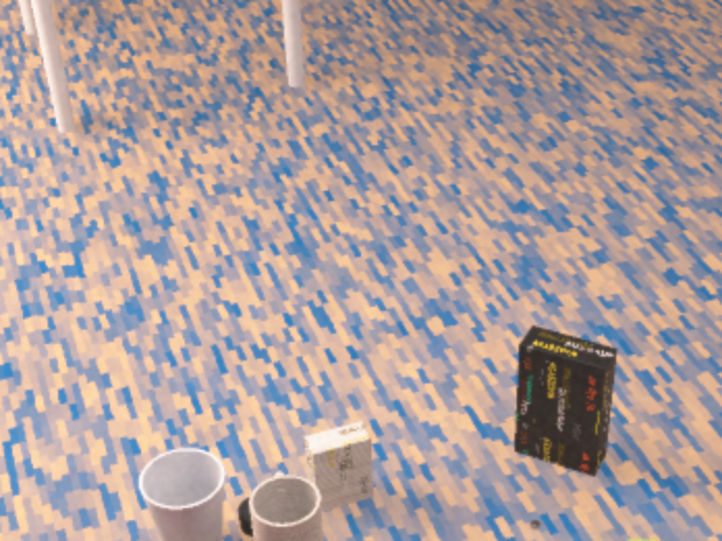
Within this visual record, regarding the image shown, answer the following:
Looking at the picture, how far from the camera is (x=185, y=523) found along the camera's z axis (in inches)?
51.17

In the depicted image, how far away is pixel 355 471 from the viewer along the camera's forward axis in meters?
1.383

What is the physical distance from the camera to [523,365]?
1387 mm

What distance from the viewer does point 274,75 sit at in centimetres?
222.2

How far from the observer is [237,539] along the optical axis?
1372 mm

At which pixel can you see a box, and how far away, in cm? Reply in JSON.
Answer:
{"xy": [341, 465], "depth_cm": 137.1}

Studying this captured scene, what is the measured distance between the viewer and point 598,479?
1423mm

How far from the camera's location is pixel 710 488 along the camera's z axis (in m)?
1.406
